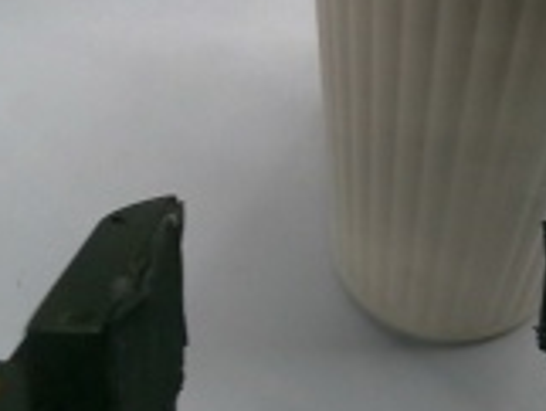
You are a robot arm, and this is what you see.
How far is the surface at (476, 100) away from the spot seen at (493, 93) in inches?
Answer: ~0.1 in
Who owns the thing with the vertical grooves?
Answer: I can't tell who owns it from the photo.
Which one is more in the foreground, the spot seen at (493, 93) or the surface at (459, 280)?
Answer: The spot seen at (493, 93)
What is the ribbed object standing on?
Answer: It is standing on a plain, pale surface.
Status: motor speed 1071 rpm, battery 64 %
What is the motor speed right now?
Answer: The motor speed is 1071 rpm.
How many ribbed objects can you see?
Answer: There is one ribbed object.
